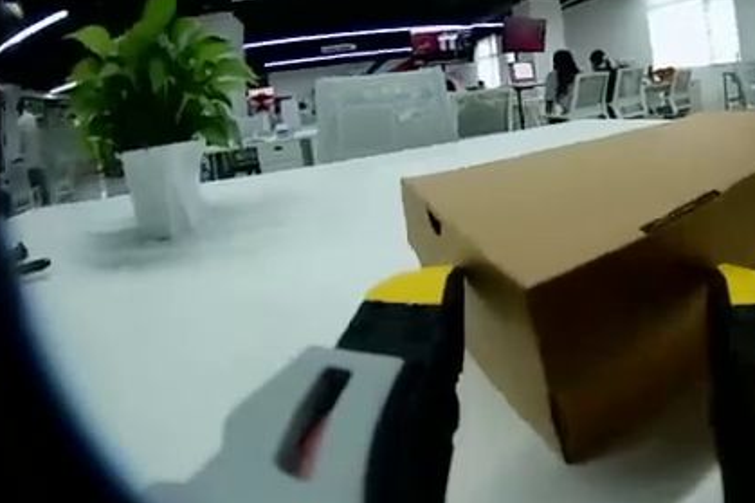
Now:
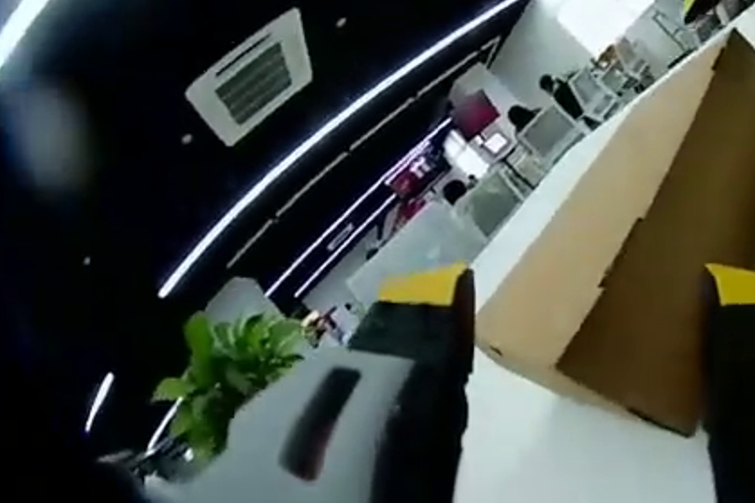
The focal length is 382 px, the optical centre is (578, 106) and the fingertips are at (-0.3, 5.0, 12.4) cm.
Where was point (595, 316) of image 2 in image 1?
[595, 267]
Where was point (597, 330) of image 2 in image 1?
[585, 281]
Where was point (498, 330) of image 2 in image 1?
[456, 205]
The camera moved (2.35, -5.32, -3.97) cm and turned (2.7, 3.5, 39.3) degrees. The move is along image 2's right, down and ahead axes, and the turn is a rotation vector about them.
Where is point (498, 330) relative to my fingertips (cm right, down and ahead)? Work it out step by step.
Same point in image 1: (456, 205)
Lens distortion: too large to triangulate
Estimated depth ≈ 19.6 cm
Right of the camera ≈ -4.8 cm
Down from the camera ≈ 13.4 cm
From the fingertips = (right, down, depth) − fingertips = (-4.8, 13.4, 19.6) − (-0.3, 5.0, 12.4) = (-4.5, 8.4, 7.2) cm
Would closing now pinch that exact spot? no
